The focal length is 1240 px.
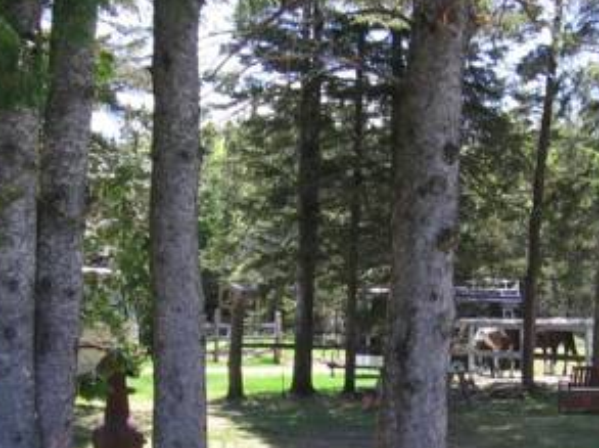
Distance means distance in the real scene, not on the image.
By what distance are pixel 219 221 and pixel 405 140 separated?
89.7ft

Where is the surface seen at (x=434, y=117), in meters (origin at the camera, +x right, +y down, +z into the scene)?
(0.90, -0.71, 8.31)

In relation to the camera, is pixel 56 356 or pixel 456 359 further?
pixel 456 359

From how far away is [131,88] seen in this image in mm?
19188

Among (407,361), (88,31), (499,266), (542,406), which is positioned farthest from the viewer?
(499,266)

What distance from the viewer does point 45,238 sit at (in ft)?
22.5

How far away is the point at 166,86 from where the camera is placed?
289 inches

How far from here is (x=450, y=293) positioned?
27.0 feet

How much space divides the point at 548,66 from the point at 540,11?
52.0ft

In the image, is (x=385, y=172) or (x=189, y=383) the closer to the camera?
(x=189, y=383)

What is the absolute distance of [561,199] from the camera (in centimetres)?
2693

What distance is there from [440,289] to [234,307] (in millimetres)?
19079

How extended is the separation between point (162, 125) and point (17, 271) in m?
1.29

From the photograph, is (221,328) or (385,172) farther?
(221,328)

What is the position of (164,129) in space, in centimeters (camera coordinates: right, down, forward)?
(-77, -54, 731)

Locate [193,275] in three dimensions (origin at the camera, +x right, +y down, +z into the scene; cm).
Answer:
(-61, 30, 726)

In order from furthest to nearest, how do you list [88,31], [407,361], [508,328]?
[508,328] → [407,361] → [88,31]

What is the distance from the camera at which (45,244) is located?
6860mm

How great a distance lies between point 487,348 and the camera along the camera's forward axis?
1376 inches

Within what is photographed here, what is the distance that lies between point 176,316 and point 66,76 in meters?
1.47

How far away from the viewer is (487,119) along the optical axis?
25449 millimetres

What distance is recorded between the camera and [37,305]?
6.84m

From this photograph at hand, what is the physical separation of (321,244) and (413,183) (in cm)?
1883
